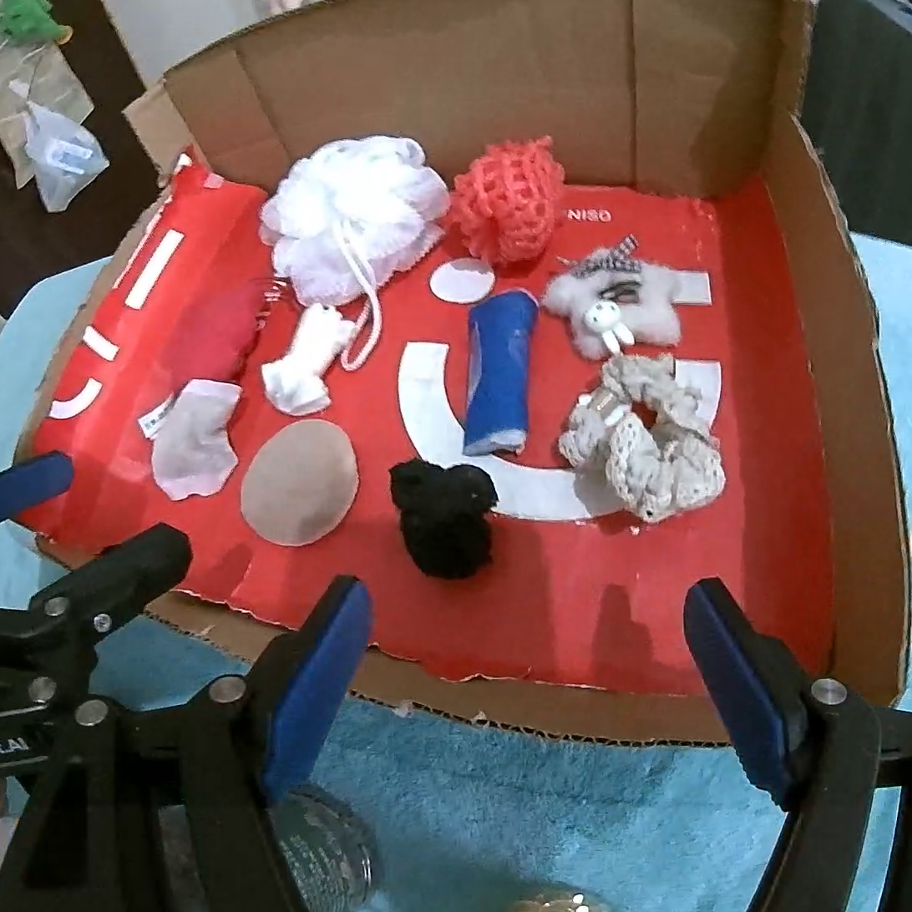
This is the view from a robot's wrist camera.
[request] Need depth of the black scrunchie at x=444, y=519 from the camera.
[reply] around 15.7cm
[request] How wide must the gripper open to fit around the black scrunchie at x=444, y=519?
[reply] around 3.0cm
